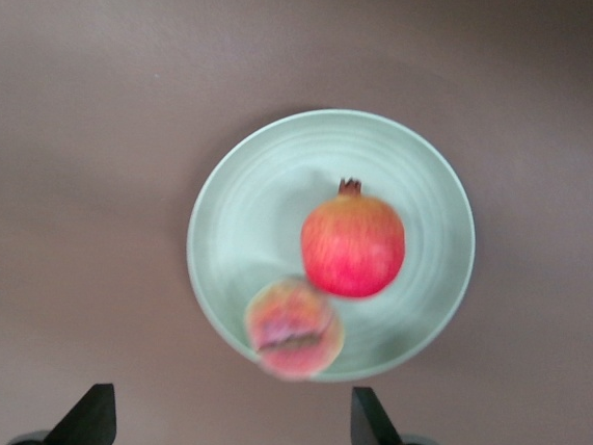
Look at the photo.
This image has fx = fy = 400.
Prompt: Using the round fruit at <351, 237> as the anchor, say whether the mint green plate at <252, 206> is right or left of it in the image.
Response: left

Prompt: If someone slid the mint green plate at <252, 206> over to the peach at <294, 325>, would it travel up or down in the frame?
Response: down

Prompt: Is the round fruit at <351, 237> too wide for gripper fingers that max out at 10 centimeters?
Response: no

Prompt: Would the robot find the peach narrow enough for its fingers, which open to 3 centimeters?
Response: no

